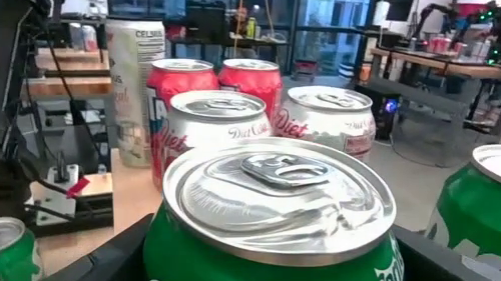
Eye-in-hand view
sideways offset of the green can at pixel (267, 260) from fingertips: left 0.6 cm
